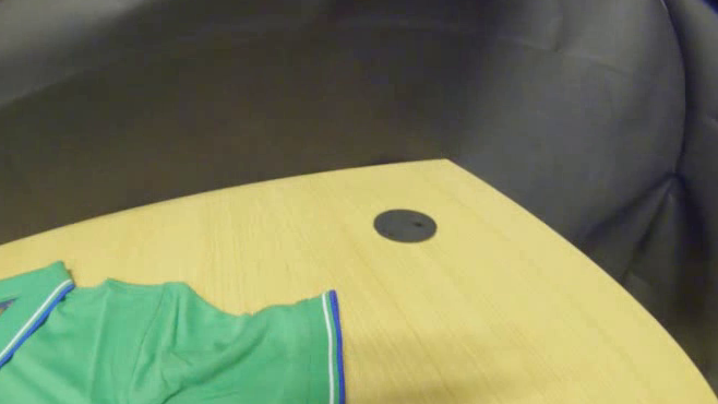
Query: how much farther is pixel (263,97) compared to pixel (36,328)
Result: 0.161m
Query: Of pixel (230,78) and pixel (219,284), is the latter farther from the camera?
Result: No
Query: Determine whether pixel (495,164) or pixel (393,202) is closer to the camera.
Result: Pixel (393,202)
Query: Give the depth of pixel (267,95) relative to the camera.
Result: 0.319m
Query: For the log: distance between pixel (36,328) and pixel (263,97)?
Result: 0.302m
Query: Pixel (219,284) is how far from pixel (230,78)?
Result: 0.214m
